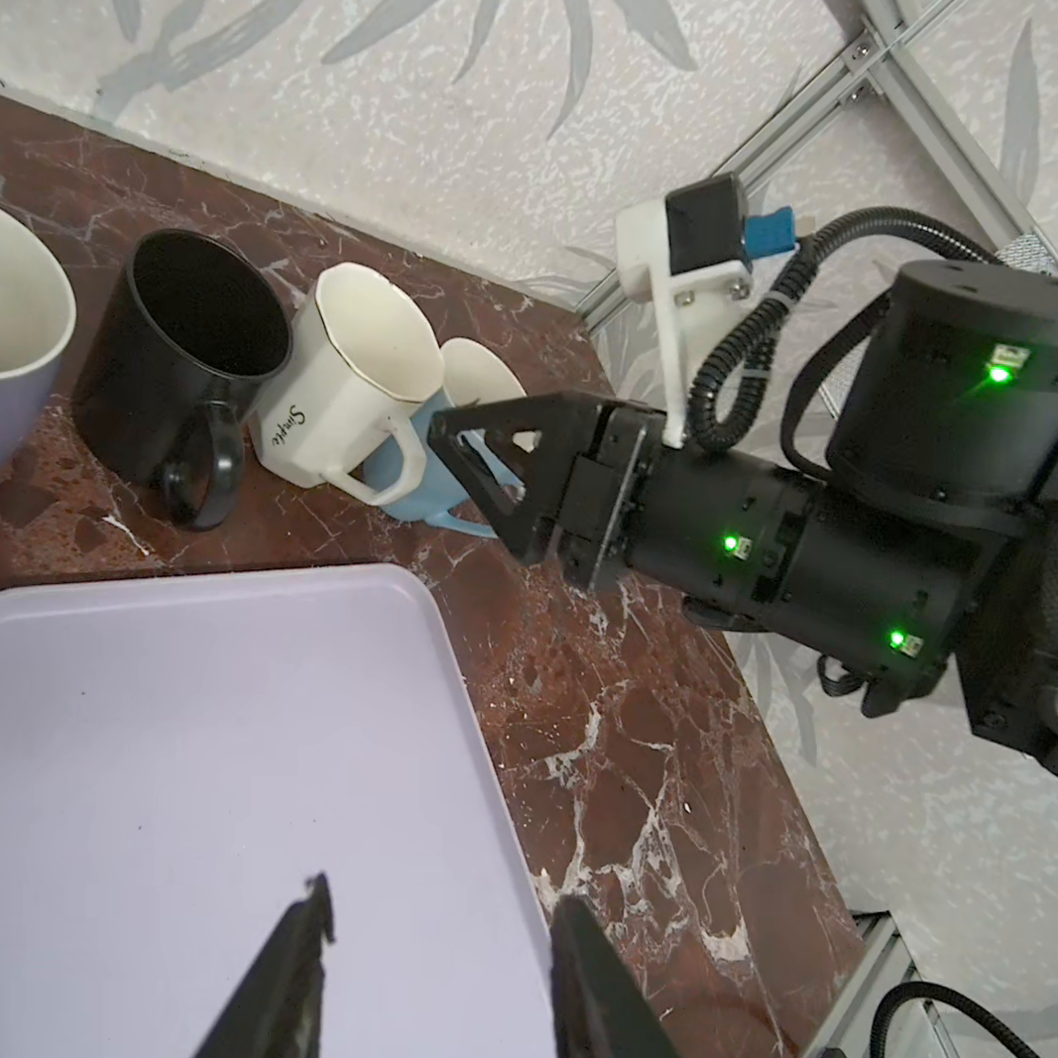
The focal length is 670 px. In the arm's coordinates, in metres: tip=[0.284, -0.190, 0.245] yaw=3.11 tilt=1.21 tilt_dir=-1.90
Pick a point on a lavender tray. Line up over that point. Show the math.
Lavender tray: pixel (211, 789)
Spot straight below the gripper: (48, 1026)
Offset right in the image ~ 0.042 m
Offset up in the image ~ 0.088 m
Image right, in the arm's axes = (cos(yaw), sin(yaw)) = (cos(3.11), sin(3.11)) = (-1.000, 0.032)
Image up, in the arm's axes = (-sin(yaw), cos(yaw)) = (-0.032, -1.000)
Move = offset right * image right + offset up * image up = 0.042 * (-1.000, 0.032) + 0.088 * (-0.032, -1.000) = (-0.045, -0.087) m
Target = tip + move = (0.284, -0.190) + (-0.045, -0.087) = (0.239, -0.277) m
Length of the move = sqrt((-0.045)**2 + (-0.087)**2) = 0.098 m
Already lined up (within 0.02 m)? 0.098 >= 0.02, so no
